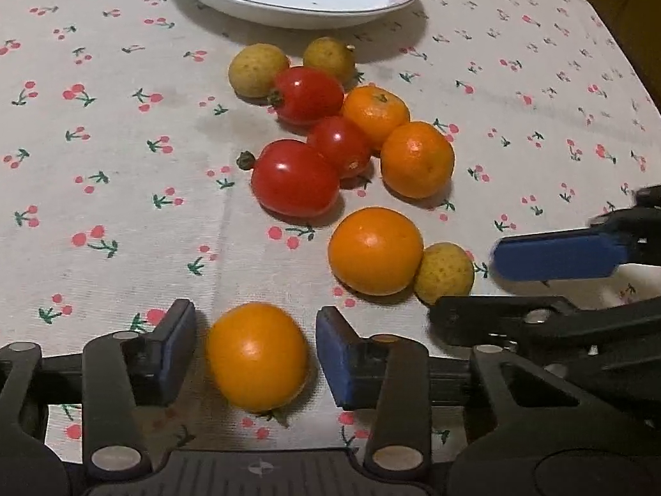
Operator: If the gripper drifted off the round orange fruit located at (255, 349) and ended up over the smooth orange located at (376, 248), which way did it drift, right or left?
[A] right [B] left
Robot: A
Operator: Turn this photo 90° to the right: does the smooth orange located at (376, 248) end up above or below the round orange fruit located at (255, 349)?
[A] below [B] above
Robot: A
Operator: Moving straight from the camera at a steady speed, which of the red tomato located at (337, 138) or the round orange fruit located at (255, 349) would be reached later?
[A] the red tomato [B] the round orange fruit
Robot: A
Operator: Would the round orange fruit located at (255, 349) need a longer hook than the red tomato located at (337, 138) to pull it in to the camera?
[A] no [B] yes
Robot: A
